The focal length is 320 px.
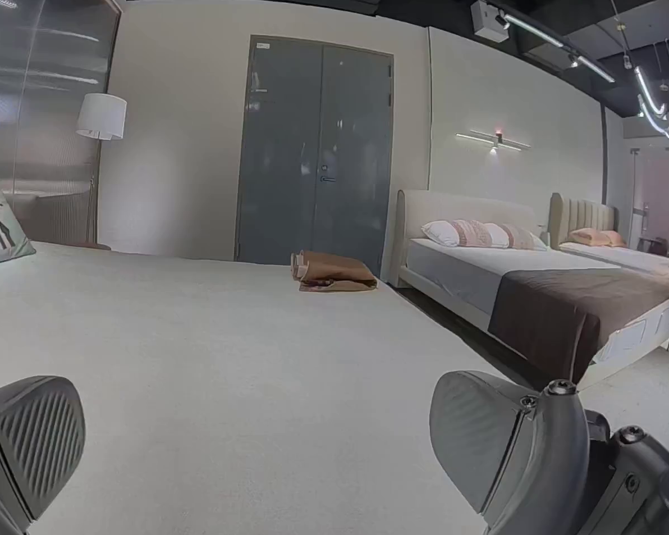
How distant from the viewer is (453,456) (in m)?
0.112

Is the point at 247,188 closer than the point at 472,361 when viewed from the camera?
No

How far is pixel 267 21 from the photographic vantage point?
7.772 feet

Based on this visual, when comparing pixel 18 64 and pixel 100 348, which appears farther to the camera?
pixel 18 64

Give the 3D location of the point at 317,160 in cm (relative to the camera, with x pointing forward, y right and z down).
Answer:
(281.9, -13.8, -97.8)

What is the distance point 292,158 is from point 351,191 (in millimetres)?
646

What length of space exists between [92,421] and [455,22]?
4.301 m

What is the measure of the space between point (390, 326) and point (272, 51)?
2.774 m

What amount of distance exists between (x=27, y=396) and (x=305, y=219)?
9.554 feet

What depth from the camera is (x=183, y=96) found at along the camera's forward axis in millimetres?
2351

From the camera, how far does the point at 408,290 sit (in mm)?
3022

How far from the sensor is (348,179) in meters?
2.938

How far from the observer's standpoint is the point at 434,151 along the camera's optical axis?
121.45 inches

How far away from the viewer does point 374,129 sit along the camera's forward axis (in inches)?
113.55

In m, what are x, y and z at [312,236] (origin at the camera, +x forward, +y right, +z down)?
(2.985, -0.200, -0.288)

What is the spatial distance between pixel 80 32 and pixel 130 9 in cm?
89.1

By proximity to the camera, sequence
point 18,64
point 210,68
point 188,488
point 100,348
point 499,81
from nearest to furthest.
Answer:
point 188,488, point 100,348, point 18,64, point 210,68, point 499,81

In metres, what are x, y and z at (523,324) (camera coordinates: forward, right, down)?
(1.508, 0.998, 0.320)

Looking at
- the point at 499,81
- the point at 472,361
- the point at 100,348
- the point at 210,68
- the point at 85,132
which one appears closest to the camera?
the point at 100,348

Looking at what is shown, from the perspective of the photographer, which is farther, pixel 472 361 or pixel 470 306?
pixel 470 306

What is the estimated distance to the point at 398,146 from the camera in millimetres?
2983

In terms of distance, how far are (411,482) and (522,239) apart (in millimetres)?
3187

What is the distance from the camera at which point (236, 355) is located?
0.577 meters
